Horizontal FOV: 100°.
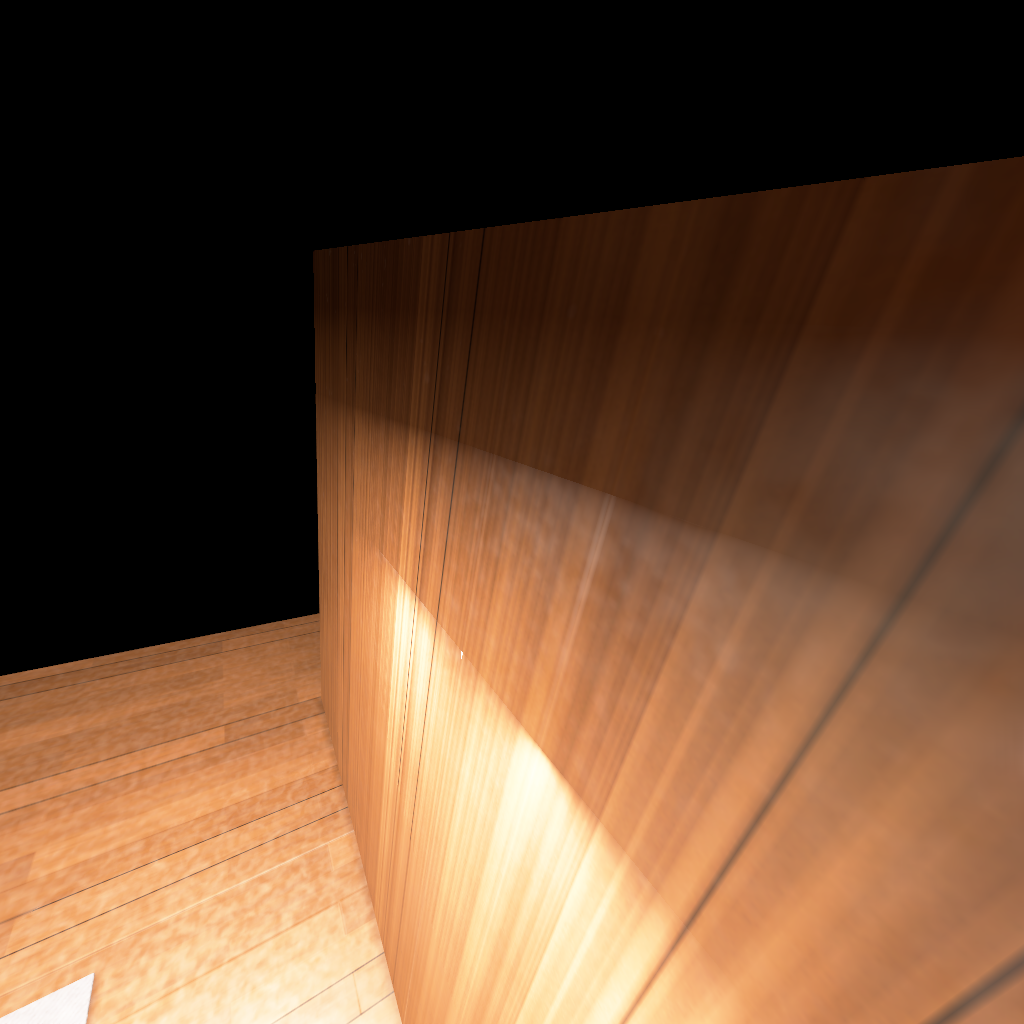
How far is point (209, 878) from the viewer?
206.2 cm

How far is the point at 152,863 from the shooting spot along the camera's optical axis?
6.813 feet

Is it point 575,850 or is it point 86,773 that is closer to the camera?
point 575,850

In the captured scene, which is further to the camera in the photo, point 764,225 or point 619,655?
point 619,655

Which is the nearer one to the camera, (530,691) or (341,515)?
(530,691)

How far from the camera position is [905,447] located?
0.290m

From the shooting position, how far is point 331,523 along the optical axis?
6.979 feet

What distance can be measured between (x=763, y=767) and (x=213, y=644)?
13.063 ft

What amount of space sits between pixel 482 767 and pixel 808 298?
37.24 inches

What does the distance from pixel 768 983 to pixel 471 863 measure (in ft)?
2.521

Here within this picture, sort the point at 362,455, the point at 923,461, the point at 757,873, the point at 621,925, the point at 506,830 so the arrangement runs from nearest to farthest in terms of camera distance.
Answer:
1. the point at 923,461
2. the point at 757,873
3. the point at 621,925
4. the point at 506,830
5. the point at 362,455

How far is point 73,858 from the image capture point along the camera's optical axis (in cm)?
204.4

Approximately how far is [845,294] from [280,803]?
3.168m

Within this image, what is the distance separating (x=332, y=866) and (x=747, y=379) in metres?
2.877

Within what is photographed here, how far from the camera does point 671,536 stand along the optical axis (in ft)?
1.487

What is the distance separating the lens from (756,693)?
15.38 inches

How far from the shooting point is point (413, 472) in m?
1.090

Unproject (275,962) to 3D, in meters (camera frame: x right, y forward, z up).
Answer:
(-1.023, 1.847, -1.948)

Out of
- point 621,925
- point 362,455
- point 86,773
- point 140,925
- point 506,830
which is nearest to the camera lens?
point 621,925

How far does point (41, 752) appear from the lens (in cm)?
243.6

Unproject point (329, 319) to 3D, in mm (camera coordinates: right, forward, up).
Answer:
(-755, 1766, 796)

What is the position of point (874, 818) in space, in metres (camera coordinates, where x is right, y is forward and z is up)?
(0.274, 0.323, -0.231)

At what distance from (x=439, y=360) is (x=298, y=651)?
3283mm
